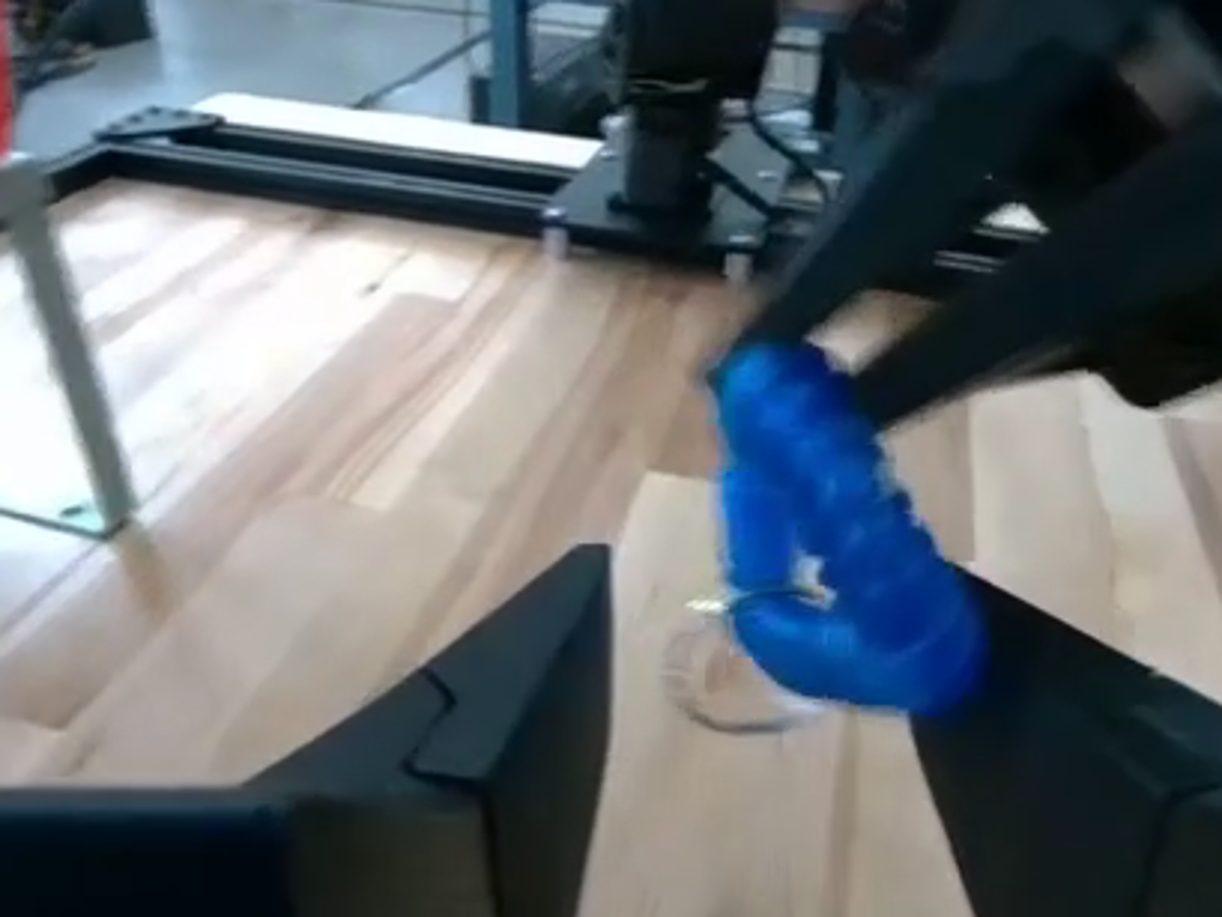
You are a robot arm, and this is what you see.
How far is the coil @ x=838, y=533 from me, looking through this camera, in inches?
3.1 inches
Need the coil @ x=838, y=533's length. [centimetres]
3.4 centimetres
